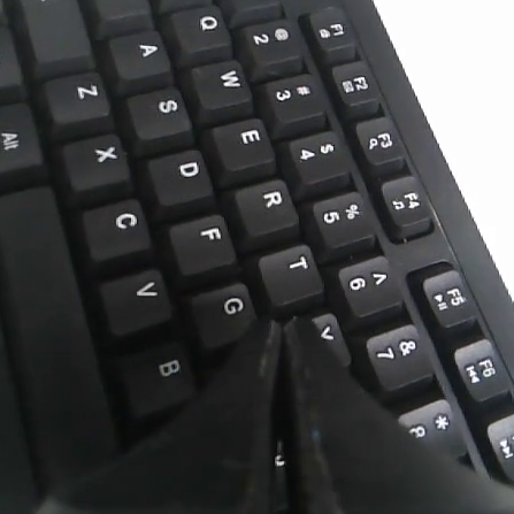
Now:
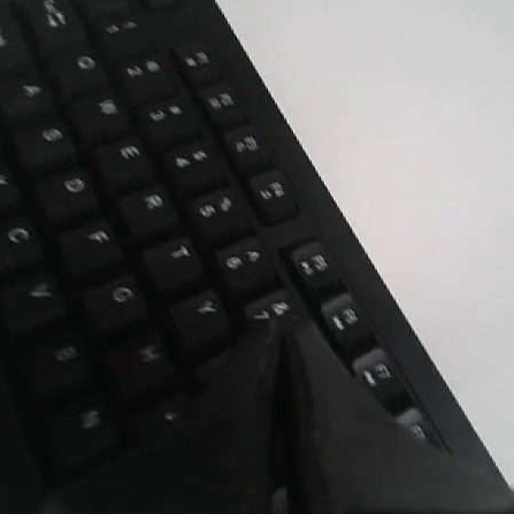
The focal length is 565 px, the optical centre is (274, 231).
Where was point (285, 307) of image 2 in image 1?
[413, 347]
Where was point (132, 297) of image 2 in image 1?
[244, 310]
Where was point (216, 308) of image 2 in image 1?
[336, 338]
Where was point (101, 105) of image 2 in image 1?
[224, 76]
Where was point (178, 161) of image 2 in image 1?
[303, 153]
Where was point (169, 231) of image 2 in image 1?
[288, 236]
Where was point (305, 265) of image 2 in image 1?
[439, 298]
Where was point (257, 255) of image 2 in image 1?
[383, 279]
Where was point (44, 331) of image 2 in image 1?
[145, 338]
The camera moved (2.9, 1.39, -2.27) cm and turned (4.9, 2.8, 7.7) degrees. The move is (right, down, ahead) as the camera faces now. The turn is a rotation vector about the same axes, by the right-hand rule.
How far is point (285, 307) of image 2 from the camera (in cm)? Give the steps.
Match in image 1: (413, 347)
Lens distortion: small
With the camera's turn undone = (413, 347) rotated by (-4.9, -2.8, -7.7) degrees = (404, 378)
Parallax in x = 404 - 285 = 119 px
Pixels from centre = 404 - 274 = 130 px
Depth = (focal length * move right - pixels from centre * move ahead) / parallax = (565 * 2.9 - 130 * (-2.27)) / 119 = (1638.5 - (-295.1)) / 119 = 1933.6 / 119 = 16.2 cm
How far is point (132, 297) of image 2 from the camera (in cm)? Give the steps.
Match in image 1: (244, 310)
Lens distortion: small
With the camera's turn undone = (244, 310) rotated by (-4.9, -2.8, -7.7) degrees = (230, 365)
Parallax in x = 230 - 132 = 98 px
Pixels from centre = 230 - 274 = -44 px
Depth = (focal length * move right - pixels from centre * move ahead) / parallax = (565 * 2.9 - (-44) * (-2.27)) / 98 = (1638.5 - 99.88) / 98 = 1538.62 / 98 = 15.7 cm
